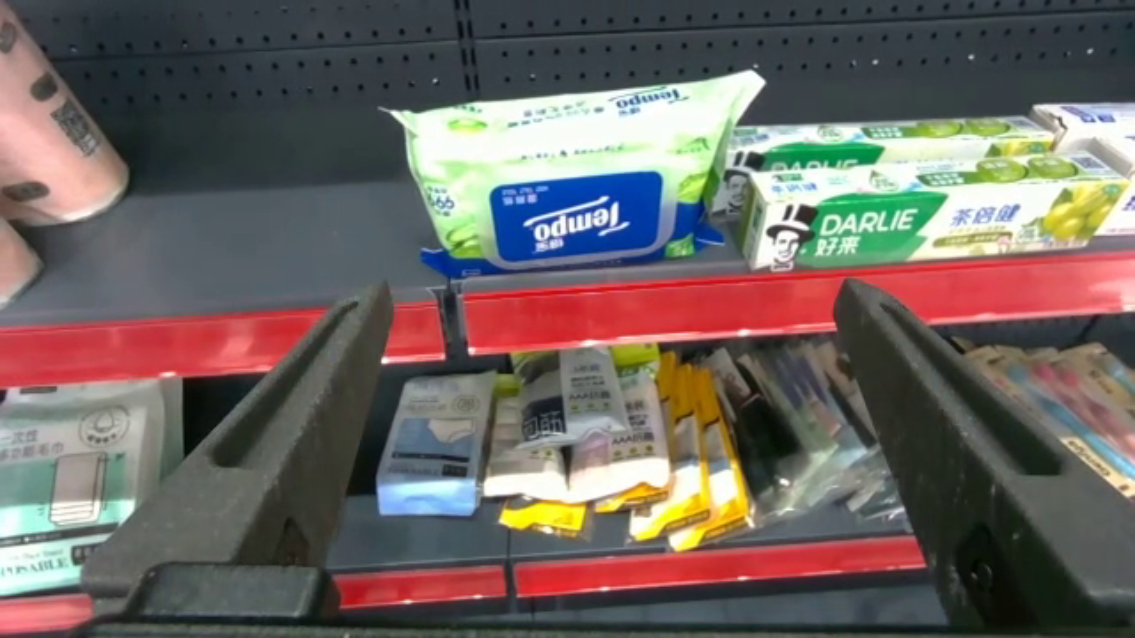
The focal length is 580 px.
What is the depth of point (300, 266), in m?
0.39
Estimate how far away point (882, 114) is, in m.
0.52
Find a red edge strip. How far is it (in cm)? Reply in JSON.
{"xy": [873, 555], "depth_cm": 87.7}
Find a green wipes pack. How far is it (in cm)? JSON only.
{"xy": [564, 178], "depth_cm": 32.2}
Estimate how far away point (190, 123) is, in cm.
53.3
